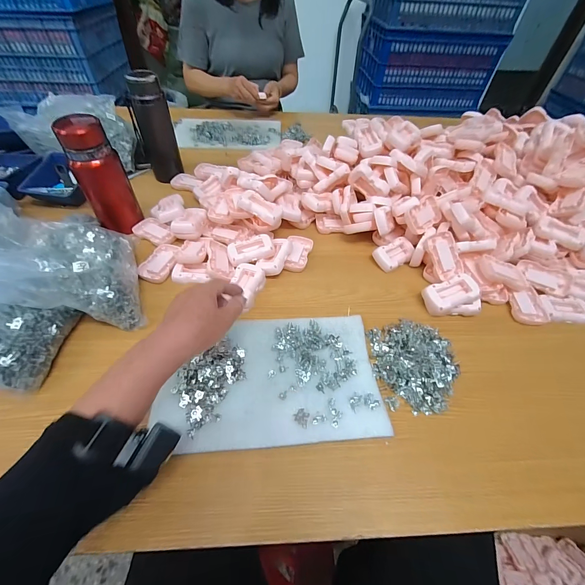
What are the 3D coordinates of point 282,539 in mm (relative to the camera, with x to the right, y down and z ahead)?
(-11, 265, 315)

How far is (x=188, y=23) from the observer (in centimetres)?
101.2

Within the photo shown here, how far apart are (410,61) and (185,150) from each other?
2.099m

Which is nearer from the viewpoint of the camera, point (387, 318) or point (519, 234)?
point (387, 318)

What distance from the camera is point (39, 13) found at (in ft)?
5.686

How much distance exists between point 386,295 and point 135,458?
0.444 meters

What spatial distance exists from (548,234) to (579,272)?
91 millimetres

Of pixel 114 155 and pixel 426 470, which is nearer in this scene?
pixel 426 470

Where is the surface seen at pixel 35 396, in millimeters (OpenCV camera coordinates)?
(-358, 145, 408)

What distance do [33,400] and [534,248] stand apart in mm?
902

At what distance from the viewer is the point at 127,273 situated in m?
0.469

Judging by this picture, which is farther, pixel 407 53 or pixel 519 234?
pixel 407 53

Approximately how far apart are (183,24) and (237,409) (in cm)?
129.3

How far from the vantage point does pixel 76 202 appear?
0.649m

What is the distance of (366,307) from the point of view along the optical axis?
1.718 feet

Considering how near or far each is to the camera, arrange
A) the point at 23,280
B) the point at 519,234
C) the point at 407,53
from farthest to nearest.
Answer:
1. the point at 407,53
2. the point at 519,234
3. the point at 23,280

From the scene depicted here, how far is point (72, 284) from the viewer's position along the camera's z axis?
46.2cm

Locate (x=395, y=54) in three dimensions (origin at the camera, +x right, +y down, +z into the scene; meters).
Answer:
(0.716, -1.665, 2.046)

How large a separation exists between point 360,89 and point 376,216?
2.330 m

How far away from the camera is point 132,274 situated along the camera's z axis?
47.8cm

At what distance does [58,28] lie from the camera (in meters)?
1.799

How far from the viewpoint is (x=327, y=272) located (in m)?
0.563

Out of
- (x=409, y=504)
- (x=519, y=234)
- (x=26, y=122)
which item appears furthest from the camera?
(x=26, y=122)
